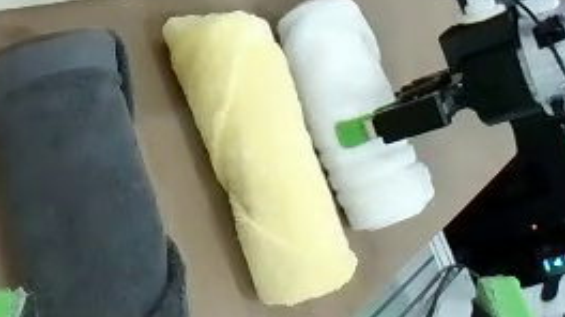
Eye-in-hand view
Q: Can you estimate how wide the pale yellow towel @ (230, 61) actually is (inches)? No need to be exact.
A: 3 in
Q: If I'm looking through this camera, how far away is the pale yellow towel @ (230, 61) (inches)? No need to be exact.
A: 22 in
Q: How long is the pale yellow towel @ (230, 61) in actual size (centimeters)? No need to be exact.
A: 21 cm
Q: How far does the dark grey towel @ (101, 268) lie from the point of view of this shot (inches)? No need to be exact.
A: 15 in
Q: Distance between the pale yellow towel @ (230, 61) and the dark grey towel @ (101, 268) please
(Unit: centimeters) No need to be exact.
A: 21 cm
